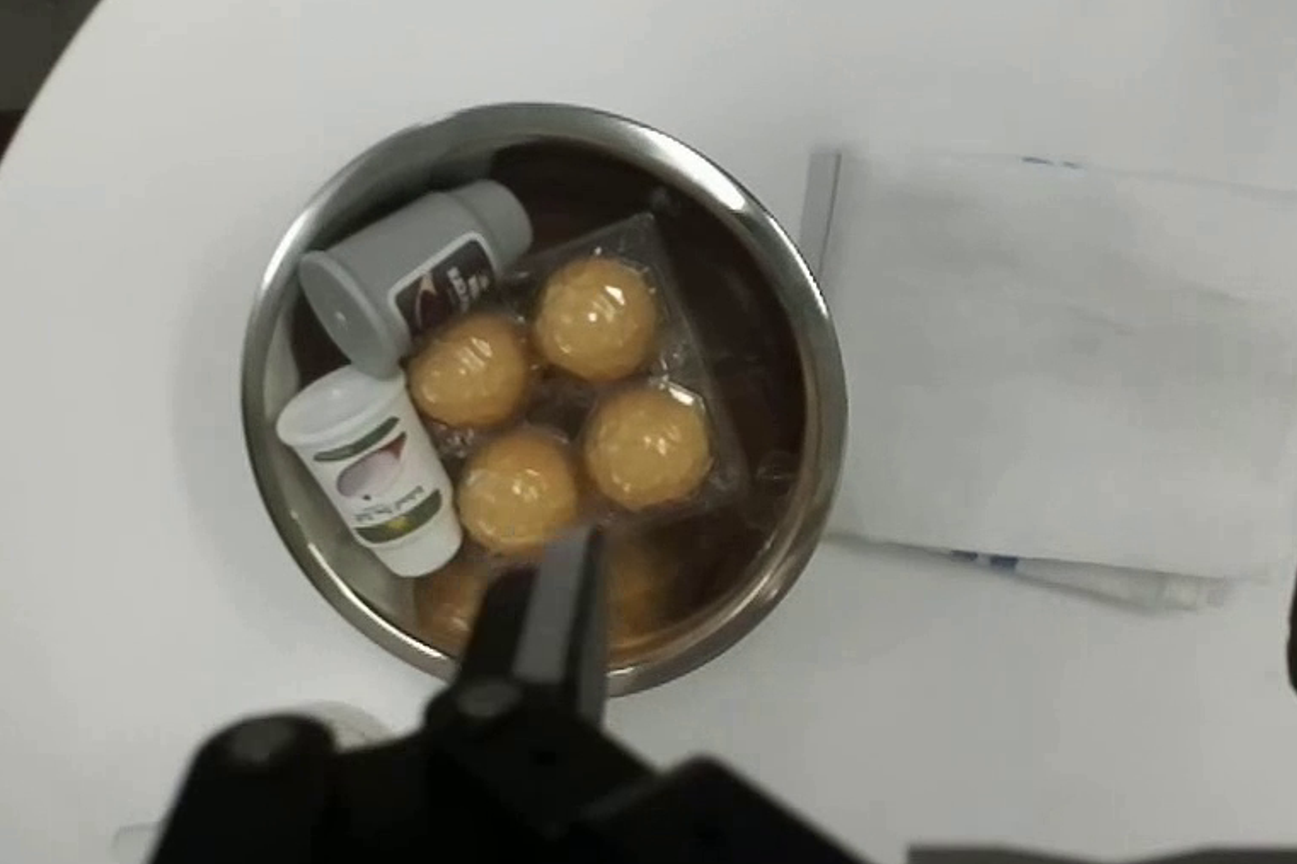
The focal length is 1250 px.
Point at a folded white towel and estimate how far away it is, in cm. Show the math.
Location: (1081, 355)
Edge pixels: (1039, 577), (1093, 170)
Size in the image = sqrt((1093 - 1039)^2 + (577 - 170)^2) = 411 px
Physical size: about 14.9 cm
Distance from the camera = focal length * physical size / size in the image = 1250 * 14.9 / 411 = 45.3 cm
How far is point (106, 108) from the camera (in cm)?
49.4
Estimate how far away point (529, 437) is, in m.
0.421
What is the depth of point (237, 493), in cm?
52.4
